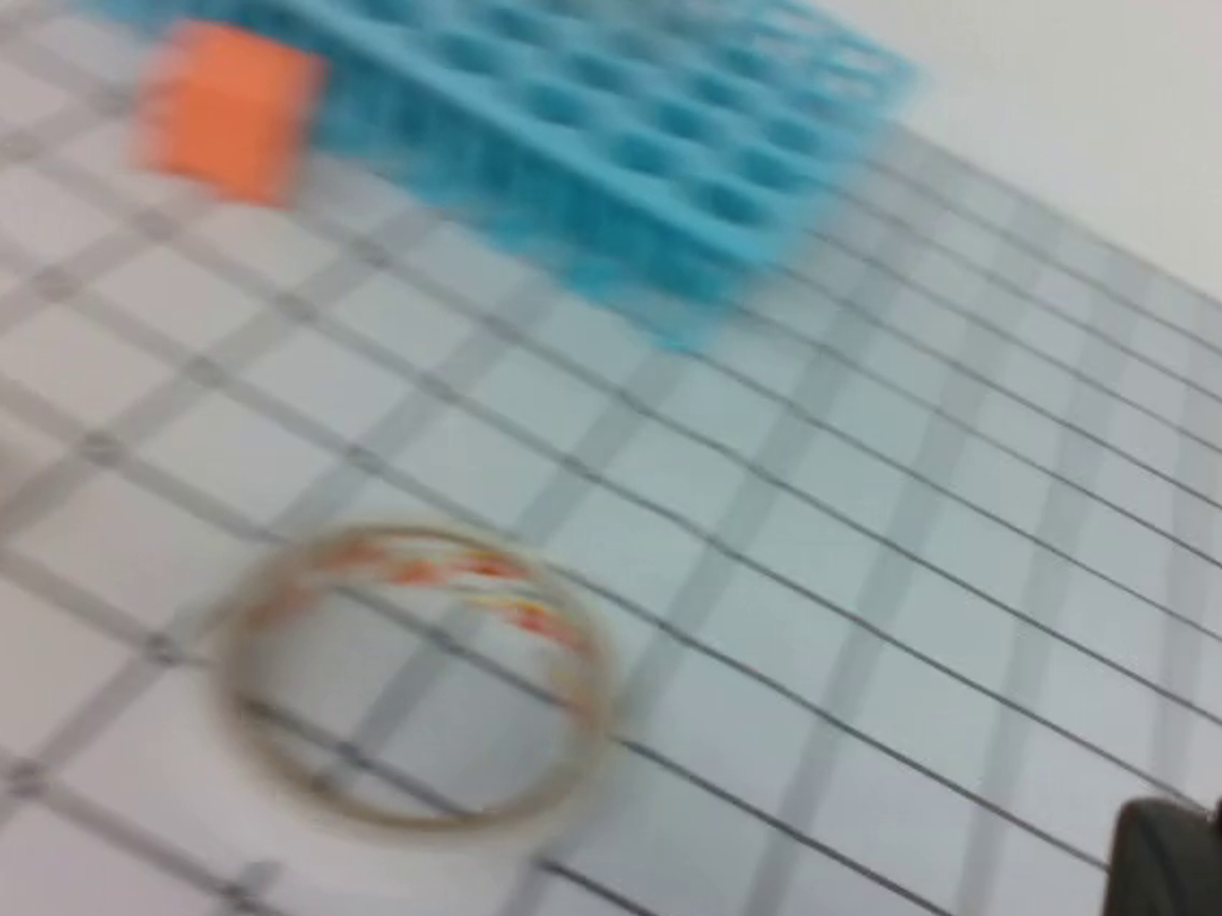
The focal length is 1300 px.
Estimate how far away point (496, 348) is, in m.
0.397
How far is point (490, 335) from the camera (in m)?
0.400
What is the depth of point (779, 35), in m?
0.525
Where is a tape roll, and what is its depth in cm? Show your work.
Location: (352, 841)
Edges: (224, 636), (591, 780)
Apparent size = √((591 − 224)² + (780 − 636)²) = 394 px
Actual size ≈ 8.2 cm
Depth = focal length × actual size ÷ apparent size = 1300 × 8.2 ÷ 394 = 27.1 cm
